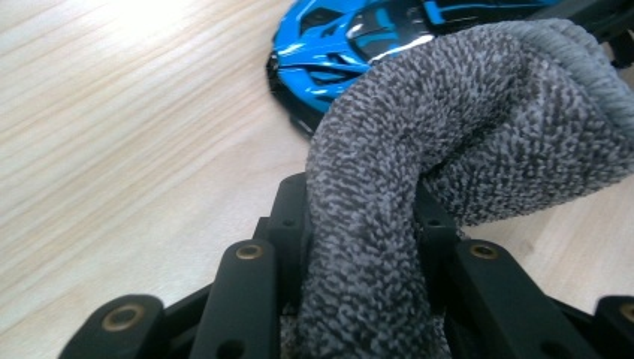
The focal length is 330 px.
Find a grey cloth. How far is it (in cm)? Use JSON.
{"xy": [449, 127], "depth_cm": 7.8}
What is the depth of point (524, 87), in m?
0.075
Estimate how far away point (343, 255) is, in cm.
6.3
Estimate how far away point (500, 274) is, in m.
0.061
